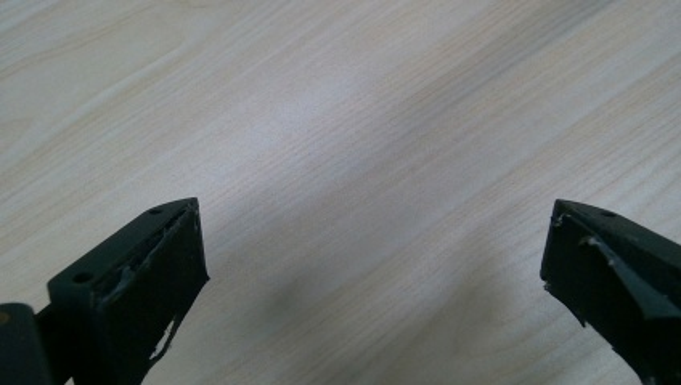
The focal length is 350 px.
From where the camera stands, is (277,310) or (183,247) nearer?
(183,247)

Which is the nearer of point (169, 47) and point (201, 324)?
point (201, 324)

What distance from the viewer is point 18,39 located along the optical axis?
0.532ft

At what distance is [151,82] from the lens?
149 millimetres

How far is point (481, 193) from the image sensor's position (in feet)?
0.41

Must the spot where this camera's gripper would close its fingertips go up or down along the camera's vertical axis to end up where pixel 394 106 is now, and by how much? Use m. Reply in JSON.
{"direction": "up", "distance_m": 0.041}

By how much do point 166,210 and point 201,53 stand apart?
9.7cm

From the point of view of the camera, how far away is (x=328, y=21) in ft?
0.49

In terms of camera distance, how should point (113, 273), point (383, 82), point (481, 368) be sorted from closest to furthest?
point (113, 273), point (481, 368), point (383, 82)

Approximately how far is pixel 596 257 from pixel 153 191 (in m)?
0.14

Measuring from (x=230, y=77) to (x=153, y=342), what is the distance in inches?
4.32

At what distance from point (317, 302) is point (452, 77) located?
3.94 inches

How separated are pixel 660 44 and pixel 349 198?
13.3cm

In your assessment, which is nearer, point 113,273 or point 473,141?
point 113,273

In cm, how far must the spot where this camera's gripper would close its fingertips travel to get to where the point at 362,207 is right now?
1.4

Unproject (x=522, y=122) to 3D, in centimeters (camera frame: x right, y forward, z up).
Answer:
(6.8, 13.0, 2.6)

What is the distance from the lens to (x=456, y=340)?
114 millimetres

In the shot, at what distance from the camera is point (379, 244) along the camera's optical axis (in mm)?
124

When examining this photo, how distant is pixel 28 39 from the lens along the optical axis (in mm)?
162

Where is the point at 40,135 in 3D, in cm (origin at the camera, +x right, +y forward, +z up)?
(-12.8, 14.8, 2.5)

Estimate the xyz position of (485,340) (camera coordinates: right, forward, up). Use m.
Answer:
(0.047, 0.113, -0.048)

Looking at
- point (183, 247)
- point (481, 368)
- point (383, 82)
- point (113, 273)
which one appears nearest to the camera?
point (113, 273)

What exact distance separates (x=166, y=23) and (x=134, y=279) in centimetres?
13.8

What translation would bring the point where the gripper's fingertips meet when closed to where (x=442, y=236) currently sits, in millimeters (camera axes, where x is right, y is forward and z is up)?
(26, 9, -8)

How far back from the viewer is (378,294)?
0.393 feet

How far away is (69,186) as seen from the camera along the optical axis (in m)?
0.14

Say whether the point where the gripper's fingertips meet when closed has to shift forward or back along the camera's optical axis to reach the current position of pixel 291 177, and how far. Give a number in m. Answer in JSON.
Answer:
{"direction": "forward", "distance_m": 0.019}
